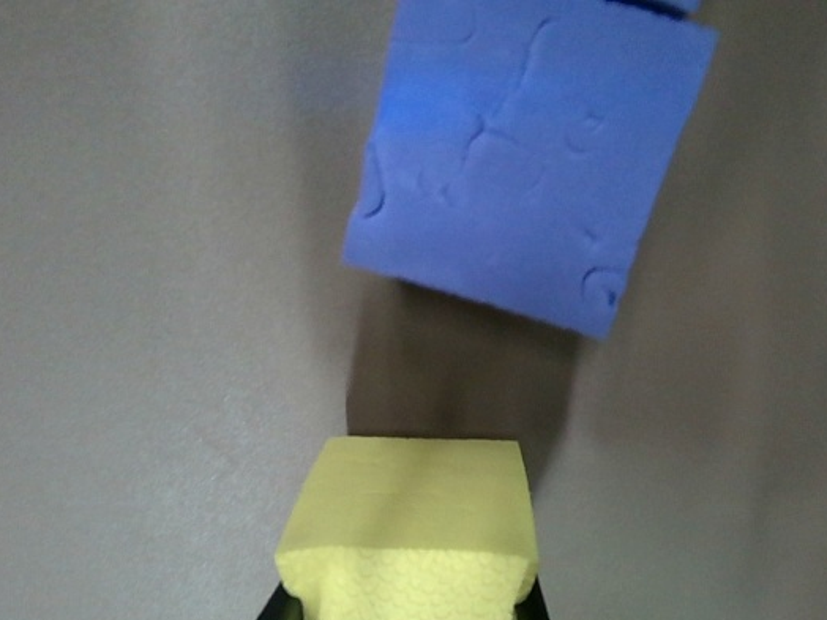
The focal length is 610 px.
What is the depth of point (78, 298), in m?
0.179
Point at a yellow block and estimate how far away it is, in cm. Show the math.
Pixel: (407, 559)
Opposite edges: (299, 597), (523, 597)
Size in the image = 523 − 299 = 224 px
Actual size ≈ 5.1 cm
Depth = focal length × actual size / size in the image = 610 × 5.1 / 224 = 13.9 cm
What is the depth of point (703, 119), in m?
0.176
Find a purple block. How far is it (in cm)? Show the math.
Pixel: (531, 119)
Opposite edges: (381, 103), (659, 184)
Size in the image = √((659 − 381)² + (184 − 103)²) = 290 px
Actual size ≈ 5.7 cm
Depth = focal length × actual size / size in the image = 610 × 5.7 / 290 = 12.0 cm
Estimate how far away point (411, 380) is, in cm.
19.8
